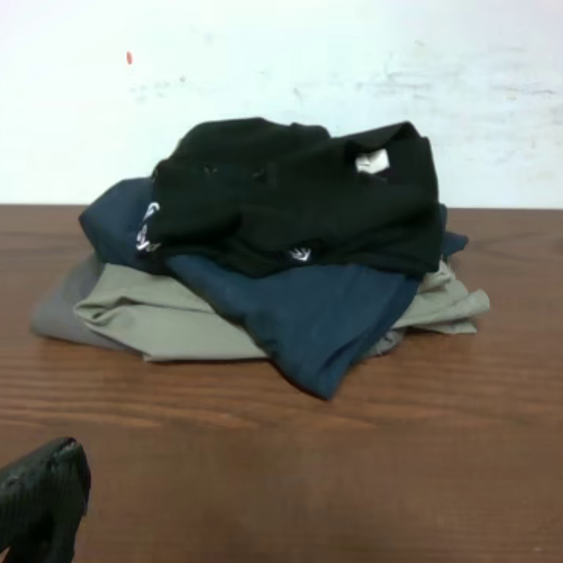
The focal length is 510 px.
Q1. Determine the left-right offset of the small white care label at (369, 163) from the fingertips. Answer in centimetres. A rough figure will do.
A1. 3 centimetres to the right

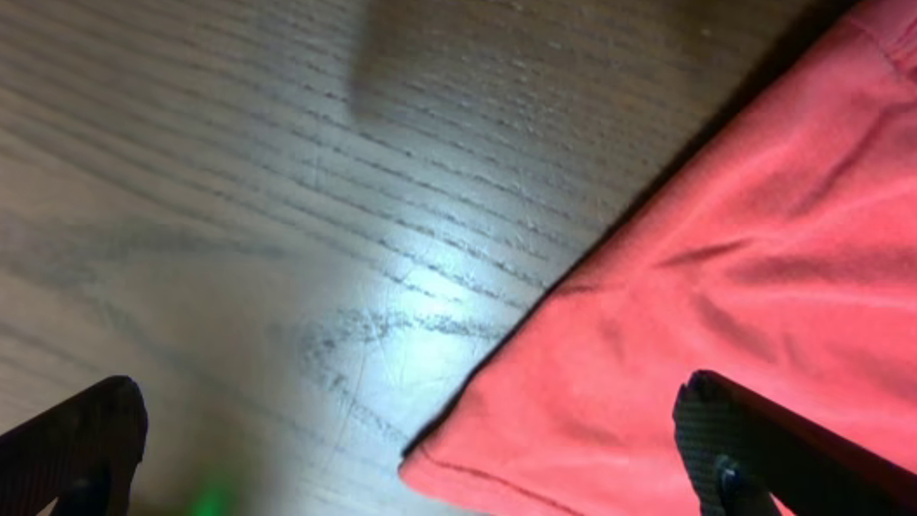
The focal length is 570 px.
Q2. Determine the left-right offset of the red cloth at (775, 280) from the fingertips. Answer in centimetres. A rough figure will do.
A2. 10 centimetres to the right

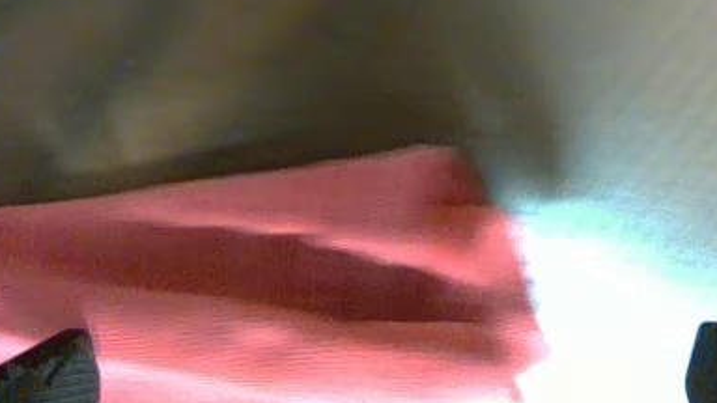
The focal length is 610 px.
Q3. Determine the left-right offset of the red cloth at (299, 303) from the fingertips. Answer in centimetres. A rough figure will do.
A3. 2 centimetres to the left

